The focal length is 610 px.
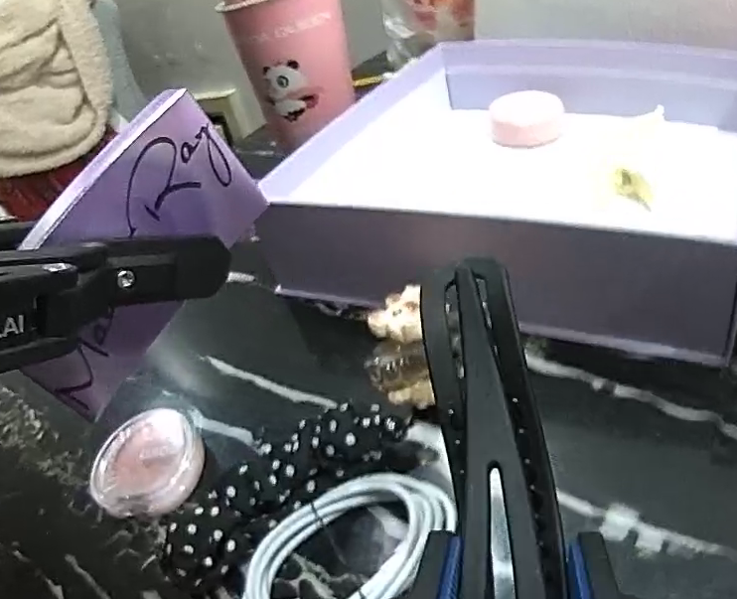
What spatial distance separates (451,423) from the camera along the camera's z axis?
0.425 feet

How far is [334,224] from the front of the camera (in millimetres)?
267

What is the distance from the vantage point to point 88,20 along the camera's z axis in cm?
89.8

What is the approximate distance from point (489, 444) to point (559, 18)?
39.1 cm

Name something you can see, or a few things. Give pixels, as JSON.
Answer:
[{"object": "black hair clip", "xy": [499, 506]}]

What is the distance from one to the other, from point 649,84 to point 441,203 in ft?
0.537

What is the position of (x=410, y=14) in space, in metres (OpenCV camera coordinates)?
(0.025, -0.252, 0.502)

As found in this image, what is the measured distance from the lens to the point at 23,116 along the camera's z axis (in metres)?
0.837

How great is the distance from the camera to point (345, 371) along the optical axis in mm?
263

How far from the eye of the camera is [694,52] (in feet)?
1.065

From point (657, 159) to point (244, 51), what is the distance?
0.274m

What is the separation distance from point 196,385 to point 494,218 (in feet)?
0.529

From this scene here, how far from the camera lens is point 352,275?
11.24 inches

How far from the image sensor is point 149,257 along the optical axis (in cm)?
15.9

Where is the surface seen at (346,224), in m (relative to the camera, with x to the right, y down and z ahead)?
(-0.010, -0.032, 0.263)

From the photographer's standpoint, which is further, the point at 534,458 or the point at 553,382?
the point at 553,382

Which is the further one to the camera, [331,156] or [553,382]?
[331,156]

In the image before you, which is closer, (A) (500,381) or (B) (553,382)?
(A) (500,381)
